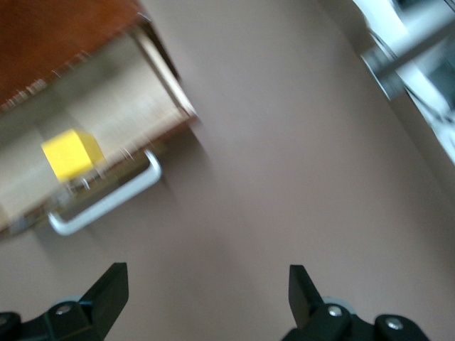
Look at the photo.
In the real world, how wide is the block, in m? Answer: About 0.07 m
